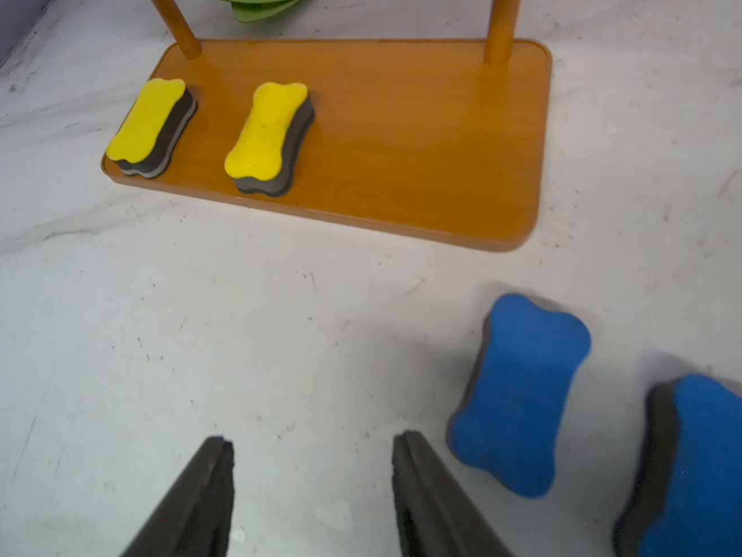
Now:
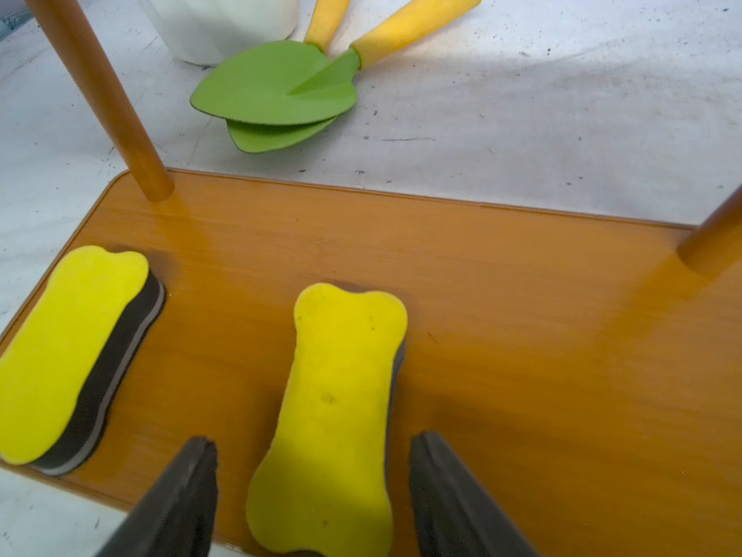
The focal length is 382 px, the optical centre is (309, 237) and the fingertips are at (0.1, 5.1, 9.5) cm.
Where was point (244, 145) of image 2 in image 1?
[242, 17]
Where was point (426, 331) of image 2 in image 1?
[328, 108]
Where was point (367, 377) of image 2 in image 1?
[282, 117]
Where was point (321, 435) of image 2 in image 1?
[257, 139]
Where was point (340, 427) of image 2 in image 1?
[265, 136]
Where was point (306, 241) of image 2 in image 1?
[274, 73]
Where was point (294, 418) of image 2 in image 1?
[247, 134]
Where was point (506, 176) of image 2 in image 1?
[408, 23]
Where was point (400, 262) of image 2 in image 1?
[324, 77]
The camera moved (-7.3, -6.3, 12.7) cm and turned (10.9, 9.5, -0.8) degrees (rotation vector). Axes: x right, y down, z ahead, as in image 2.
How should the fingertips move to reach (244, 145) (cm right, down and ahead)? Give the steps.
In image 1: (242, 17)
Lens distortion: small
Corrected for the turn = (242, 17) rotated by (-10.9, -9.5, 0.8) degrees = (185, 97)
Parallax in x = 185 - 244 = -59 px
Pixels from centre = 185 - 309 = -124 px
Depth = (focal length * move right - pixels from centre * move ahead) / parallax = (382 * (-7.3) - (-124) * 12.7) / (-59) = (-2788.6 - (-1574.8)) / (-59) = -1213.8 / (-59) = 20.6 cm
Right of the camera: about -3.5 cm
Down from the camera: about -4.6 cm
Offset = (right, down, depth) - fingertips = (-3.5, -4.6, 20.6) - (0.1, 5.1, 9.5) = (-3.6, -9.7, 11.1) cm
Between the fingers? no
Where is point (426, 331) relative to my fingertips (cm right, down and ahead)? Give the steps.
In image 1: (328, 108)
Lens distortion: small
Corrected for the turn = (328, 108) rotated by (-10.9, -9.5, 0.8) degrees = (266, 184)
Parallax in x = 266 - 426 = -160 px
Pixels from centre = 266 - 309 = -43 px
Depth = (focal length * move right - pixels from centre * move ahead) / parallax = (382 * (-7.3) - (-43) * 12.7) / (-160) = (-2788.6 - (-546.1)) / (-160) = -2242.5 / (-160) = 14.0 cm
Right of the camera: about 4.3 cm
Down from the camera: about 3.2 cm
Offset = (right, down, depth) - fingertips = (4.3, 3.2, 14.0) - (0.1, 5.1, 9.5) = (4.2, -1.9, 4.5) cm
Between the fingers? no
